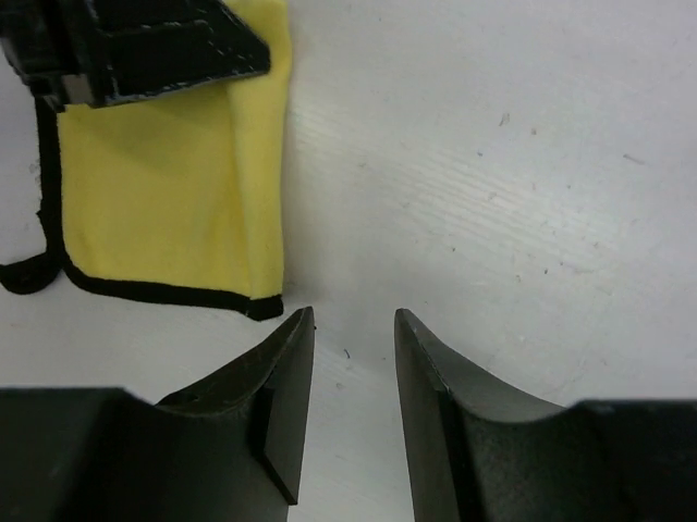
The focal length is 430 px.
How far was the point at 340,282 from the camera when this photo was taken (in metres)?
0.222

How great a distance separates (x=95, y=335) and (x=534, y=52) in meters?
0.278

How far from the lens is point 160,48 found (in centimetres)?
16.4

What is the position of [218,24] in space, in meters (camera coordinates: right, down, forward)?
(-0.058, -0.102, 0.178)

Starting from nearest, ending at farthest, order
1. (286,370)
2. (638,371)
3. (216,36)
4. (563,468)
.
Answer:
(563,468)
(286,370)
(216,36)
(638,371)

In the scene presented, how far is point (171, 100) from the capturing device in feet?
0.685

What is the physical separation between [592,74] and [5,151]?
12.56 inches

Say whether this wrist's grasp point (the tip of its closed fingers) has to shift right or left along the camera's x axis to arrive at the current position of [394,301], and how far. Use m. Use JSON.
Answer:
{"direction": "right", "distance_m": 0.020}

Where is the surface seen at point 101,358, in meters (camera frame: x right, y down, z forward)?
(-0.148, 0.052, 0.246)

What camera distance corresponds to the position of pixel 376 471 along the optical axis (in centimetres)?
22.6

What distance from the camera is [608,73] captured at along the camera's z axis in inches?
7.74

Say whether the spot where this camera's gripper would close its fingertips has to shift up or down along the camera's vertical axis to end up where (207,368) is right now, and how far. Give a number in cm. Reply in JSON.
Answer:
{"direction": "down", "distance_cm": 3.8}

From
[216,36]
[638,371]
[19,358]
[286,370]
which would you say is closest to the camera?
[286,370]

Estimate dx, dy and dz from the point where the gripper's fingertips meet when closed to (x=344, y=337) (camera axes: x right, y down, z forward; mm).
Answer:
(-5, 18, 74)

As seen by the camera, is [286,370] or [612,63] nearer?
[286,370]

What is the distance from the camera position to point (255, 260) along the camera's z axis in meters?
0.203

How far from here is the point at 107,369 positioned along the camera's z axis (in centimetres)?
24.6

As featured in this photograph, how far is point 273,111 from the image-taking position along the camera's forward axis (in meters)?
0.205

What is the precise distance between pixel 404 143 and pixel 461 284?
76mm

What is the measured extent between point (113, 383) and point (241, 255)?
0.376 feet

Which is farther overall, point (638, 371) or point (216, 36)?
point (638, 371)

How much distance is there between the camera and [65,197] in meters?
0.229

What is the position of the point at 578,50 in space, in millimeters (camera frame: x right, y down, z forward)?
(104, -102, 198)

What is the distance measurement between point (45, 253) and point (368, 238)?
0.617 ft

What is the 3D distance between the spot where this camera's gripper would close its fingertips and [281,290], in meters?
0.072

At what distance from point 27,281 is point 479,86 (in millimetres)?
271

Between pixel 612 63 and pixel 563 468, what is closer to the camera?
pixel 563 468
